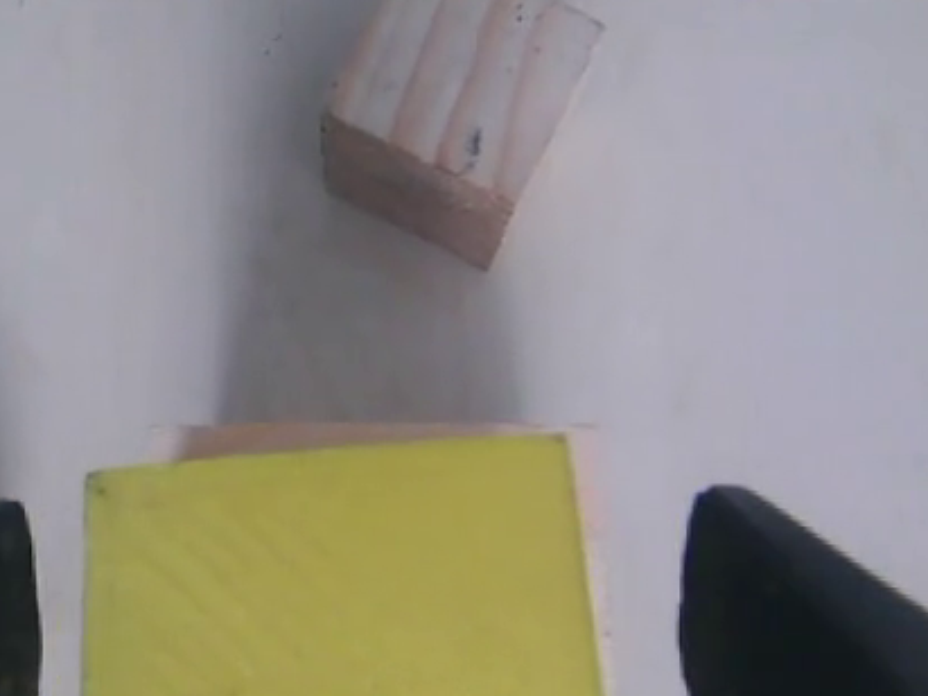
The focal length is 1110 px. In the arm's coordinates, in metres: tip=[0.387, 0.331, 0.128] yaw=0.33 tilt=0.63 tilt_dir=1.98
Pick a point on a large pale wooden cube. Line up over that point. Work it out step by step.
Large pale wooden cube: pixel (452, 96)
Where the gripper would land: (364, 576)
Gap right in the image ≈ 0.017 m
Gap up in the image ≈ 0.105 m
Image right, in the arm's axes = (cos(yaw), sin(yaw)) = (cos(0.33), sin(0.33)) = (0.946, 0.324)
Image up, in the arm's axes = (-sin(yaw), cos(yaw)) = (-0.324, 0.946)
Move = gap right × image right + gap up × image up = 0.017 × (0.946, 0.324) + 0.105 × (-0.324, 0.946) = (-0.018, 0.105) m
New position = tip + move = (0.387, 0.331) + (-0.018, 0.105) = (0.369, 0.436) m
Length of the move = √((-0.018)² + 0.105²) = 0.107 m
Lined up already (within 0.02 m)? 0.107 ≥ 0.02, so no
